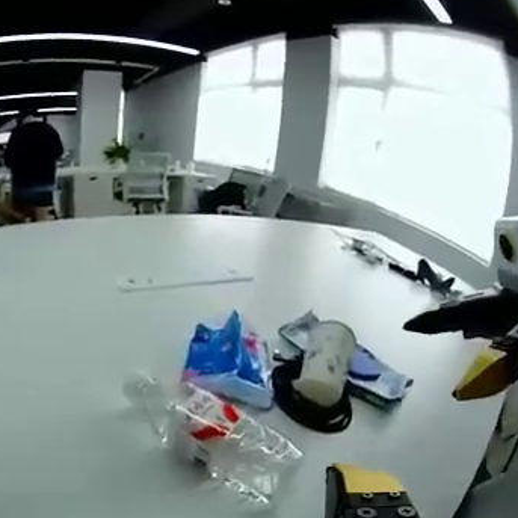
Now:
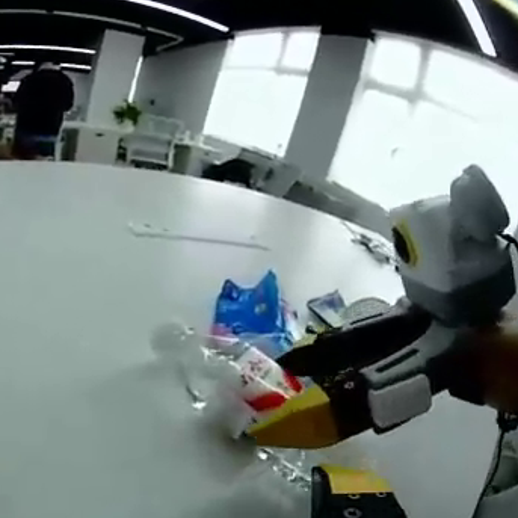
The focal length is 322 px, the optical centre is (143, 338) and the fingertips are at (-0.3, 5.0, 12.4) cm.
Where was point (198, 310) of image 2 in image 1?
[176, 353]
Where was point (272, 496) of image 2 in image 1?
[230, 508]
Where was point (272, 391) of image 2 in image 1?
[208, 425]
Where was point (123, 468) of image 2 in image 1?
[104, 492]
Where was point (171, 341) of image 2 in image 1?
[138, 391]
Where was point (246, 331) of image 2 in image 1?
[212, 371]
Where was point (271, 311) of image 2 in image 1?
[234, 349]
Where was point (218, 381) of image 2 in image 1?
[172, 420]
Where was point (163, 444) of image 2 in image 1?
[135, 472]
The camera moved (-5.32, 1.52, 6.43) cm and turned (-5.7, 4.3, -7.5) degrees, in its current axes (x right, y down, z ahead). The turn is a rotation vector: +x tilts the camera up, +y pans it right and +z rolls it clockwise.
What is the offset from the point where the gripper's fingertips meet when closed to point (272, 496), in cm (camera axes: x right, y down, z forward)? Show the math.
In image 1: (230, 508)
Lens distortion: too large to triangulate
Depth ≈ 18.6 cm
Right of the camera ≈ 8.7 cm
Down from the camera ≈ 10.7 cm
From the fingertips = (right, down, depth) - fingertips = (8.7, 10.7, 18.6) - (-0.3, 5.0, 12.4) = (9.0, 5.7, 6.2) cm
Is that point where the fingertips would close? no
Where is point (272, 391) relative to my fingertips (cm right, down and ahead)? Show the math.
In image 1: (208, 425)
Lens distortion: small
With the camera's turn undone = (208, 425) rotated by (5.7, -4.3, 7.5) degrees = (173, 397)
Parallax in x = 173 - 272 = -99 px
Pixels from centre = 173 - 143 = 30 px
Depth = (focal length × move right - pixels from centre × move ahead) / parallax = (322 × (-5.32) - 30 × 6.43) / (-99) = (-1713.04 - 192.9) / (-99) = -1905.94 / (-99) = 19.3 cm
Right of the camera ≈ 8.2 cm
Down from the camera ≈ 3.4 cm
From the fingertips = (right, down, depth) - fingertips = (8.2, 3.4, 19.3) - (-0.3, 5.0, 12.4) = (8.5, -1.6, 6.9) cm
Is that point where the fingertips would close? no
